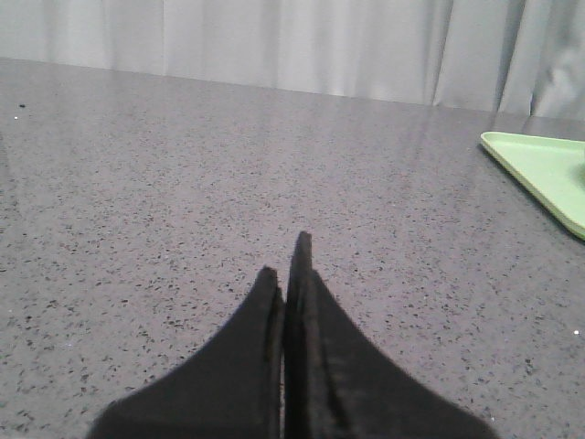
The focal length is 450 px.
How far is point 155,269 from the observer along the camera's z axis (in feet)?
0.845

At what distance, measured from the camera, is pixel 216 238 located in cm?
29.5

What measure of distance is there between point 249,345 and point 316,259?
20.5cm

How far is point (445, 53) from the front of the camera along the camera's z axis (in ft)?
2.330

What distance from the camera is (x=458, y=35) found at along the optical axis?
696 mm

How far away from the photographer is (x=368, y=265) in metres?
0.283

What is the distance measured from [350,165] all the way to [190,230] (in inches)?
7.81

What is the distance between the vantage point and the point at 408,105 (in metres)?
0.729

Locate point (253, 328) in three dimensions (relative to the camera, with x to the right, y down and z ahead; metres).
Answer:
(-0.008, 0.025, 0.087)

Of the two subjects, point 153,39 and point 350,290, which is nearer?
point 350,290

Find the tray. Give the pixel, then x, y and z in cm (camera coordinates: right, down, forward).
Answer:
[539,168], at (26.6, -3.3, 48.7)

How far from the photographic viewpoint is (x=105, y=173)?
1.210 feet

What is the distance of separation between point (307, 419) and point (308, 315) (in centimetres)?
2.4

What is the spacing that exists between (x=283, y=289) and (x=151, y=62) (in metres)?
0.588

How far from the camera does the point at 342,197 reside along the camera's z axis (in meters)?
0.374

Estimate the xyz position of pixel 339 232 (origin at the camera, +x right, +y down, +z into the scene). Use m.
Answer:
(0.033, 0.024, 0.317)

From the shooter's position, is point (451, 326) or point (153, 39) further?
point (153, 39)

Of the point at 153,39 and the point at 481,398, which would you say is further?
the point at 153,39
